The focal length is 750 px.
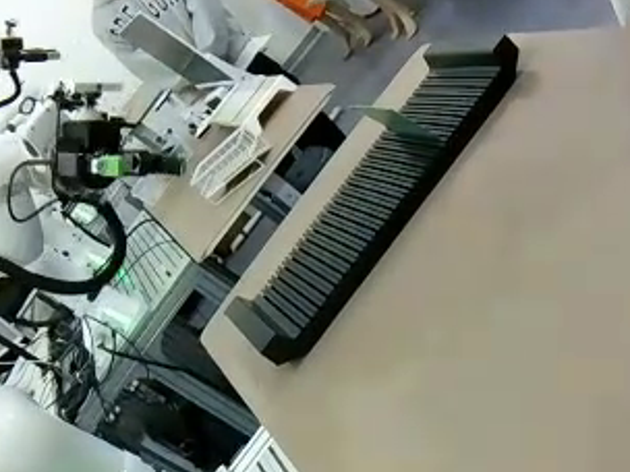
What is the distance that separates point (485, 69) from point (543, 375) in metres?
0.476

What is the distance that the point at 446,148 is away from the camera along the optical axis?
0.864 m

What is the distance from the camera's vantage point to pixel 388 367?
71.0 cm

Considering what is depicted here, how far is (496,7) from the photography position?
352.2 cm

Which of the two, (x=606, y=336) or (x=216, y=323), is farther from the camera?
(x=216, y=323)

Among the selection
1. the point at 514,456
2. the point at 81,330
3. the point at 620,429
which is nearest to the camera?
the point at 620,429

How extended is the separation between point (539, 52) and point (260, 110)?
59.43 inches

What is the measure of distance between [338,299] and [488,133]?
25.9 centimetres

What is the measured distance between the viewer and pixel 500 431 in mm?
543

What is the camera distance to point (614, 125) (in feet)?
2.204

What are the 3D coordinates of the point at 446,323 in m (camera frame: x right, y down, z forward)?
(0.122, 0.081, 0.682)

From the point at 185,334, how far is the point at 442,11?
2.658 meters

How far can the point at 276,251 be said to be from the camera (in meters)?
1.086

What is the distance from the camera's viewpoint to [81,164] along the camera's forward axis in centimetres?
92.2

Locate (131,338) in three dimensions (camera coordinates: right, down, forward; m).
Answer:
(-0.504, 0.274, 1.991)

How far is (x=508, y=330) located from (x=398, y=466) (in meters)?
0.149

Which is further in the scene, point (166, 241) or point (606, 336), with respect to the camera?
point (166, 241)

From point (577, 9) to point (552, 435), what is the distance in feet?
9.116

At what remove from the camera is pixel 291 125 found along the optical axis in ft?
6.784

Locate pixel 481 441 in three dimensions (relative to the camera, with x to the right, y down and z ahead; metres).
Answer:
(0.130, 0.158, 0.551)

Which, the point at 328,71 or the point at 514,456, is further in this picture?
the point at 328,71

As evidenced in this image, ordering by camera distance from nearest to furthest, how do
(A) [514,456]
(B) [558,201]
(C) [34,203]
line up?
(A) [514,456]
(B) [558,201]
(C) [34,203]

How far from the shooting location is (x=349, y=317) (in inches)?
32.55
